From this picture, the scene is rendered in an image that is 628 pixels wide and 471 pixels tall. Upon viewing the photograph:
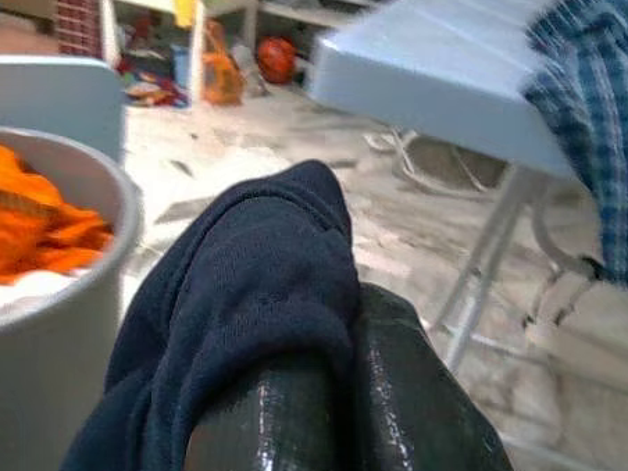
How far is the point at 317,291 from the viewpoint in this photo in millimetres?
74

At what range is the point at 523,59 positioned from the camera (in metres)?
0.478

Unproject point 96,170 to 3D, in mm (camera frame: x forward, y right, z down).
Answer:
(568, -220, -66)

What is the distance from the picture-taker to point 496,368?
49.62 inches

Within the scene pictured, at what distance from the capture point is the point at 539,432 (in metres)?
1.133

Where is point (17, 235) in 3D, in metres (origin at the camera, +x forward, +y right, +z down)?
(0.450, -0.241, 0.000)

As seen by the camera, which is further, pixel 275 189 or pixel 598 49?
pixel 598 49

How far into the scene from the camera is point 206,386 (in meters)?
0.063

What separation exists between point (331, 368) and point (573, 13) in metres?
0.497

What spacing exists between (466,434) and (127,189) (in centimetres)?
50.5

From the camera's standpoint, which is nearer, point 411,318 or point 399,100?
point 411,318

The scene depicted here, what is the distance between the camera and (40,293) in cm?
40.5

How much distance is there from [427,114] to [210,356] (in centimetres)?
35.9

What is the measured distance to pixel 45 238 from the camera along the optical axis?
478mm

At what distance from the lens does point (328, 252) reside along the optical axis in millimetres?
81

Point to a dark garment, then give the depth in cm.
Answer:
(227,341), 6.5 cm

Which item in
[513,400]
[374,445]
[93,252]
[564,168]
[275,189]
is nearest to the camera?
[374,445]
